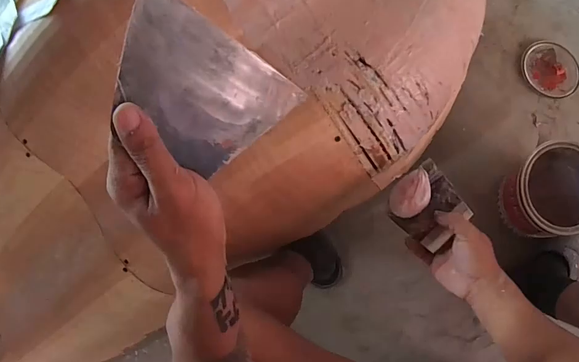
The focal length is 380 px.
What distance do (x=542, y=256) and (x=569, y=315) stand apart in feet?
0.607

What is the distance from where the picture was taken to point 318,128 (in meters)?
0.443

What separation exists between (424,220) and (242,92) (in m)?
0.329

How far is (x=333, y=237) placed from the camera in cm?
77.5

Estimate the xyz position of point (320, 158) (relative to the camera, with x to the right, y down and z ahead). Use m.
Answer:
(0.038, -0.028, 0.462)

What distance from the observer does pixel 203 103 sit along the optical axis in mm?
243

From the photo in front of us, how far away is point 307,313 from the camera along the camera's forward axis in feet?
2.533

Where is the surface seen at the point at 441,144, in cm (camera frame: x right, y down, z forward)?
(32.2, -7.8, 75.6)

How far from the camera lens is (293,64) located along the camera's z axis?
431 millimetres

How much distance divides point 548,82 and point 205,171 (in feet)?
2.559

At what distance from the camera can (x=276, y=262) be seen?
632 mm

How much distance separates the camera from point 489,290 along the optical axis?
388 mm

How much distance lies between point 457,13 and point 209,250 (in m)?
0.421

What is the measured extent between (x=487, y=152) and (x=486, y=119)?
2.93 inches

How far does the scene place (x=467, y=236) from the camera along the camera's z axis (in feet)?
1.416

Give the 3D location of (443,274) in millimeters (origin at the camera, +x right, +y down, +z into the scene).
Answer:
(198, 126, 457)

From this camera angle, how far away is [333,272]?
2.425ft
